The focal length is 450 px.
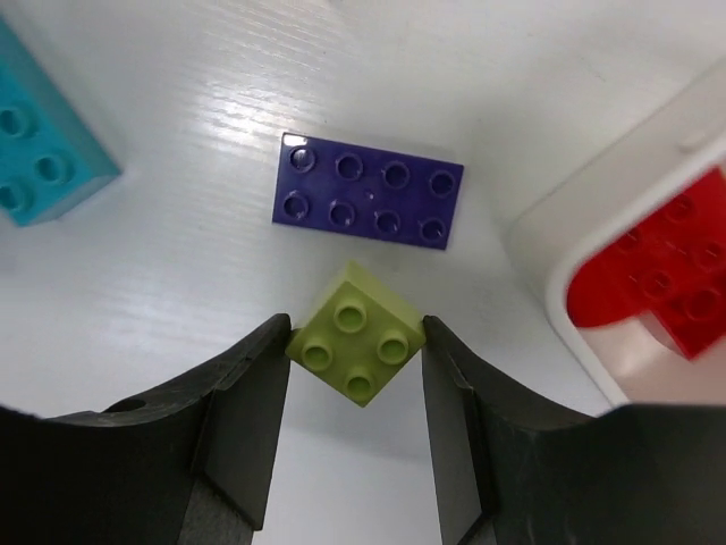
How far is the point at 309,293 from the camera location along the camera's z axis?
17.2 cm

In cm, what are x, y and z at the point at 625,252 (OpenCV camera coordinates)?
(7.5, -0.5, 13.1)

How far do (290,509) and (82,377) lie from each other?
10.4cm

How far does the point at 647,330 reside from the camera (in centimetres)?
18.3

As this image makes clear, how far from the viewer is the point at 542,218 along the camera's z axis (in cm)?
15.8

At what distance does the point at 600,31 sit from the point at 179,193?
6.26 inches

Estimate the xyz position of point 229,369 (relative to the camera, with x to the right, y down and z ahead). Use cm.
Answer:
(-3.1, 2.2, 9.6)

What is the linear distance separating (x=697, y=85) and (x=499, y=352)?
0.119 meters

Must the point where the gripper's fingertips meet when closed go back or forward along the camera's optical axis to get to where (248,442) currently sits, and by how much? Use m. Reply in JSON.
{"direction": "back", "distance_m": 0.051}

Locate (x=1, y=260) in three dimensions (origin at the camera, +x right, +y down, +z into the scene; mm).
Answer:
(-137, -3, 162)

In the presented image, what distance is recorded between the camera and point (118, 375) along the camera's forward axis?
176mm

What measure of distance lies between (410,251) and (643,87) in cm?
10.3

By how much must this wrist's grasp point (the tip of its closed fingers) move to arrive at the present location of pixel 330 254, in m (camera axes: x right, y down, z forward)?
(-0.010, -0.025, 0.019)

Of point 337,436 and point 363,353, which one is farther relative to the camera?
point 337,436

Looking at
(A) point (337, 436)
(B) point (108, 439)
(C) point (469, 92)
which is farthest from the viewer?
(A) point (337, 436)

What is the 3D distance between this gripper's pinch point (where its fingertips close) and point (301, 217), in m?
0.042

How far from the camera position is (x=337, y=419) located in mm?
187

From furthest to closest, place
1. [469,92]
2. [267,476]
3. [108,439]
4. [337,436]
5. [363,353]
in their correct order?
[337,436] → [469,92] → [363,353] → [267,476] → [108,439]

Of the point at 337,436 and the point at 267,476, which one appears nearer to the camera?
the point at 267,476

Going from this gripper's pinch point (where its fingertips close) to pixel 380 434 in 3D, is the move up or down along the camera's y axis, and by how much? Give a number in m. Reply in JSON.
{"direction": "down", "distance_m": 0.052}

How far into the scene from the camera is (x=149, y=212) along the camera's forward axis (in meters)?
0.160

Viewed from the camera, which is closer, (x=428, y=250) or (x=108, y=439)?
(x=108, y=439)

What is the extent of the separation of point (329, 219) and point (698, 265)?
0.382ft

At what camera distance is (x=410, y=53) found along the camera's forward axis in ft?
0.498

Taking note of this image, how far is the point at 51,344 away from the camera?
17.1 centimetres

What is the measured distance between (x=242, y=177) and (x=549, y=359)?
14.2 cm

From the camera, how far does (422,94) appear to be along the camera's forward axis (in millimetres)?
156
